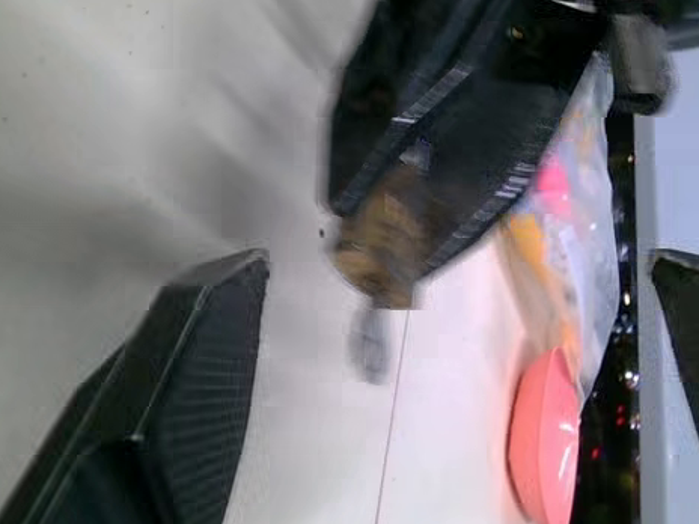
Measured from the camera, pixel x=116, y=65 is 16.0 centimeters away.
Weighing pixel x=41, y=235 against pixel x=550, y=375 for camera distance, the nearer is pixel x=41, y=235.
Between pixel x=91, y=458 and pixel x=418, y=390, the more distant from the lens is pixel x=418, y=390.
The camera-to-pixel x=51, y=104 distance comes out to 14.3 centimeters.
